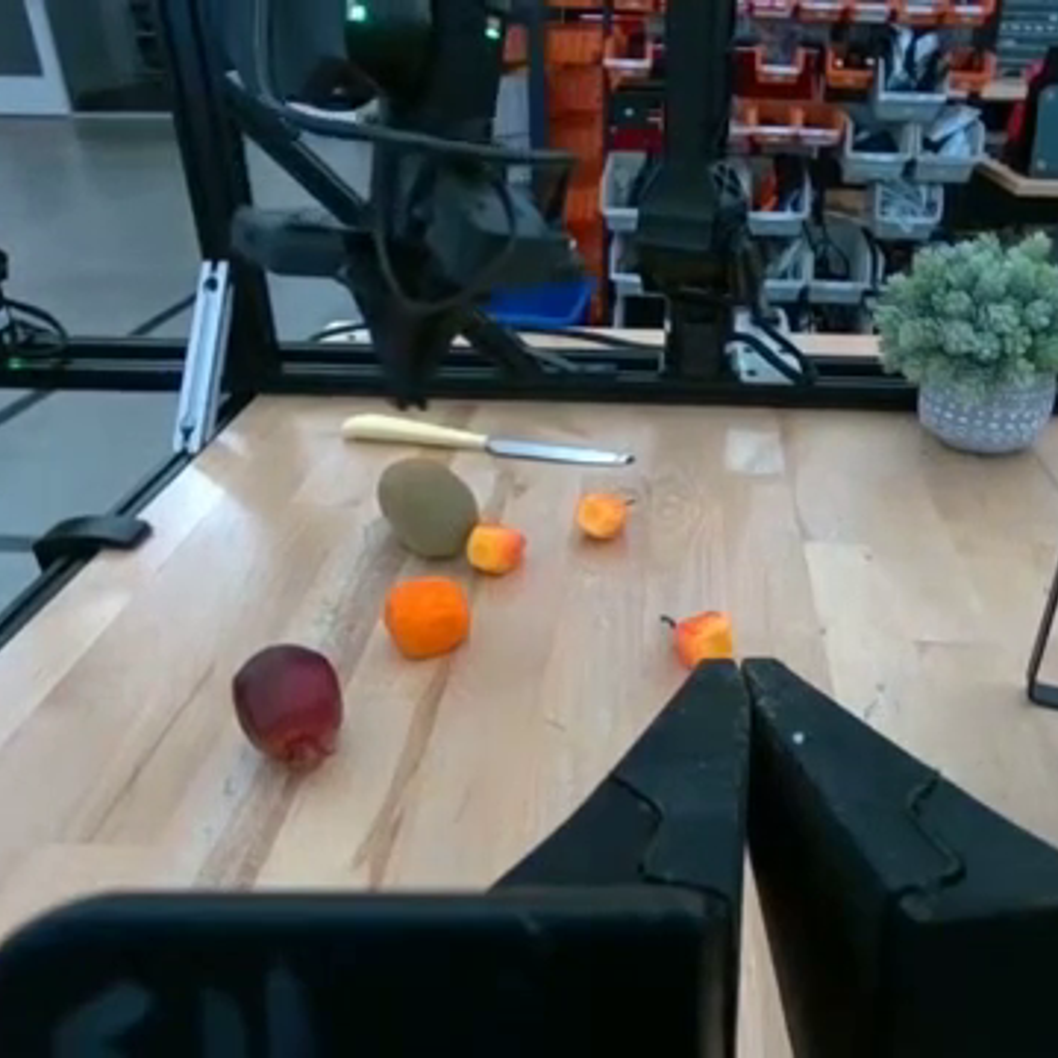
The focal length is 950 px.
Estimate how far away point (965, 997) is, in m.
0.048
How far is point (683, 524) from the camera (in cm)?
59.7
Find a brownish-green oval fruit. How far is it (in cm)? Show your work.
Pixel: (424, 501)
Opposite edges: (388, 469), (463, 544)
Apparent span = sqrt((463 - 388)^2 + (544 - 469)^2) = 106 px
True span: about 6.4 cm
Depth = focal length * true span / apparent span = 950 * 6.4 / 106 = 57.4 cm
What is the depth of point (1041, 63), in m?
2.029
